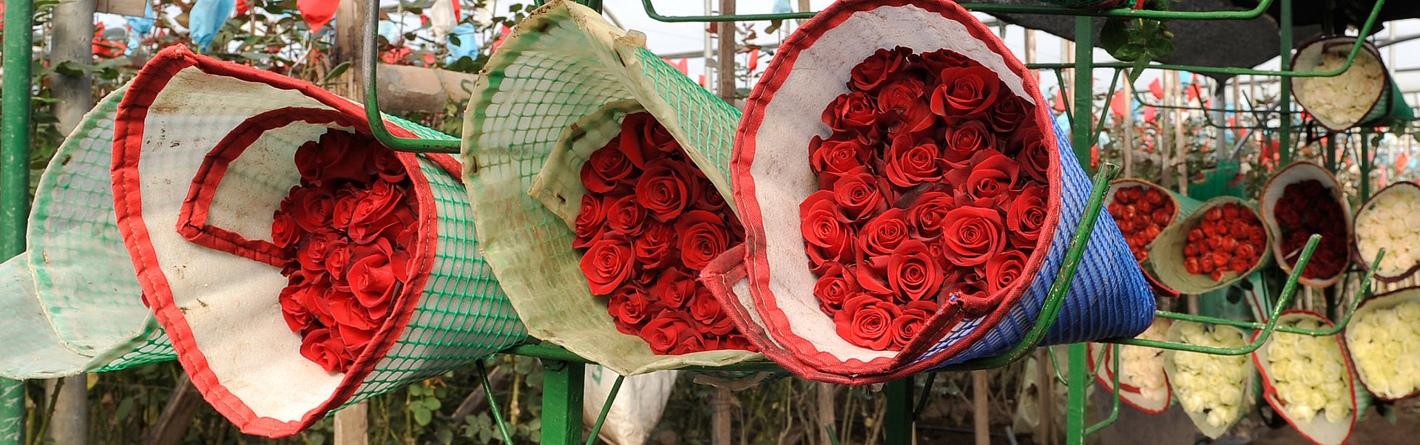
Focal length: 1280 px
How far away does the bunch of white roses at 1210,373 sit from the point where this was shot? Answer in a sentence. It's about 10 feet away.
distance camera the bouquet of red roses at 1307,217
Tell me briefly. Roughly 10 feet.
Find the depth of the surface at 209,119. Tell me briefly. Roughly 6 feet.
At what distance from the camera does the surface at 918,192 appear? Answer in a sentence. Its depth is about 5 feet.
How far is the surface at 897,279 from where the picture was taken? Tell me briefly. 5 feet or so.
